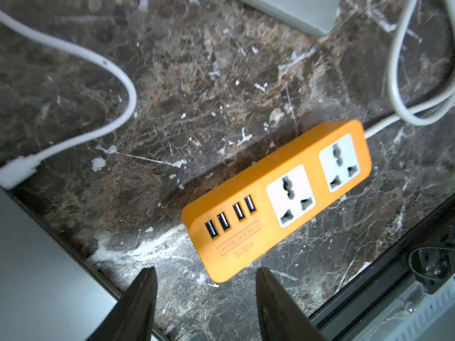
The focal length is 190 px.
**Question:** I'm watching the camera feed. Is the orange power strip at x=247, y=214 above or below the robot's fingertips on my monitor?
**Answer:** above

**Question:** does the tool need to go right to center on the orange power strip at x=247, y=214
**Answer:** yes

